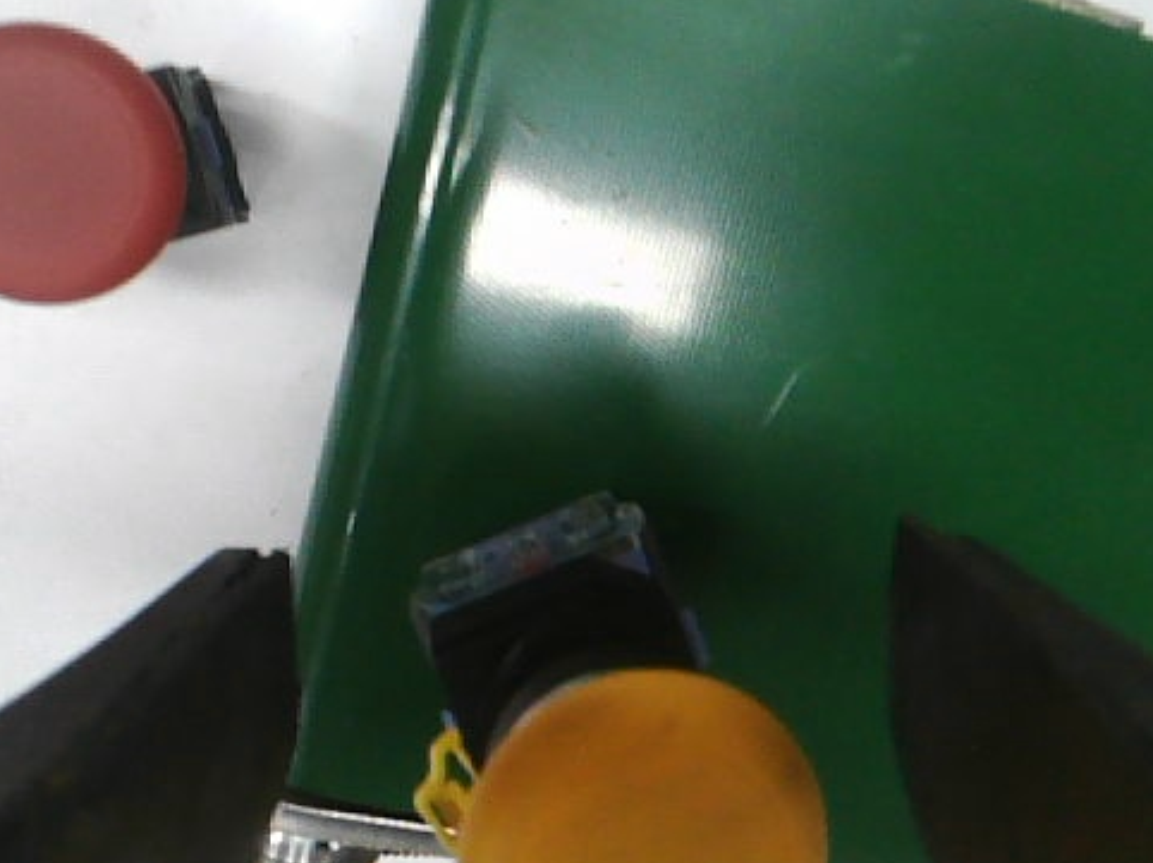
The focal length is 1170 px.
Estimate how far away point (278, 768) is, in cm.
11.2
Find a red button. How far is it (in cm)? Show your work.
Pixel: (39, 151)
Edge pixels: (39, 25), (39, 300)
Size in the image = 300 - 25 = 275 px
Physical size: about 3.8 cm
Depth = focal length * physical size / size in the image = 1170 * 3.8 / 275 = 16.2 cm
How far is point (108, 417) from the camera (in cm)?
24.2
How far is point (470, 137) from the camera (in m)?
0.178
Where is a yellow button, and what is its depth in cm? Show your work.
Pixel: (644, 837)
Edge pixels: (465, 822), (824, 822)
Size in the image = 824 - 465 = 359 px
Physical size: about 3.4 cm
Depth = focal length * physical size / size in the image = 1170 * 3.4 / 359 = 11.1 cm
